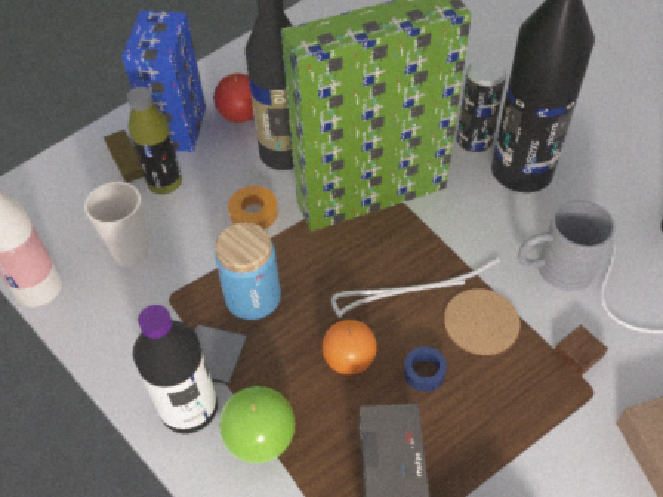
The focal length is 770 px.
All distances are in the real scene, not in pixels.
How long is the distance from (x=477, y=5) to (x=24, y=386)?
51.19 inches

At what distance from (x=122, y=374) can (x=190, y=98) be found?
0.41 m

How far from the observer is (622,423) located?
842 mm

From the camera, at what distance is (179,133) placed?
3.594 ft

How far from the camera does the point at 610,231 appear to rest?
0.92 m

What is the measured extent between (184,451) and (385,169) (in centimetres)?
42.4

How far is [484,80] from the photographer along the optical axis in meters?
1.00

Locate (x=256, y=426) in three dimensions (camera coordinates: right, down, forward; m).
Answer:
(-0.077, 0.183, 0.789)

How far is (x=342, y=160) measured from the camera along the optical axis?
944 millimetres

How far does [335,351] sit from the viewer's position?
2.834 feet

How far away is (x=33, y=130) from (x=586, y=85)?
1.70 meters

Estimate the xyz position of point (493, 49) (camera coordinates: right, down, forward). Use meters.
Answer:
(0.264, -0.325, 1.248)

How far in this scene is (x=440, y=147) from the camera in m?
0.99

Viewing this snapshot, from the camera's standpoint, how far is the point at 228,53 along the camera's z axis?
1.26 meters
